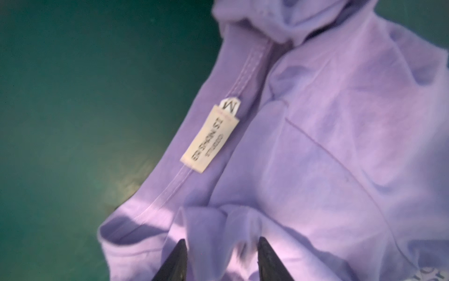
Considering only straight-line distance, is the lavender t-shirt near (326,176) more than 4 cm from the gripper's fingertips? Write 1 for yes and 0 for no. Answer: 1
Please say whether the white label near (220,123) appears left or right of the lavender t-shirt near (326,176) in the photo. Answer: left
